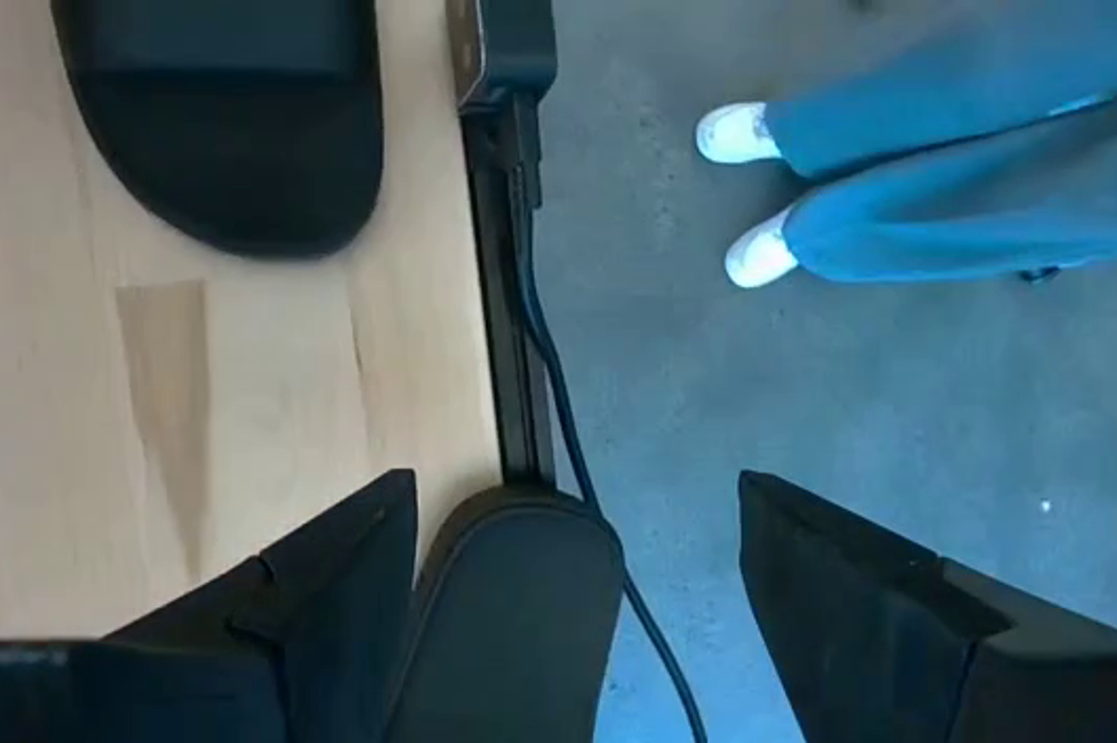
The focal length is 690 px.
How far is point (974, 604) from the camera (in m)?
0.065
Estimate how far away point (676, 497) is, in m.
1.234
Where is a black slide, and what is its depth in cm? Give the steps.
Position in the image: (229, 85)
Edges: (89, 128), (381, 128)
Span in pixels = 381 − 89 = 292 px
True span ≈ 9.6 cm
Distance = focal length × true span ÷ span in pixels = 690 × 9.6 ÷ 292 = 22.7 cm
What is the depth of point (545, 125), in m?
1.151
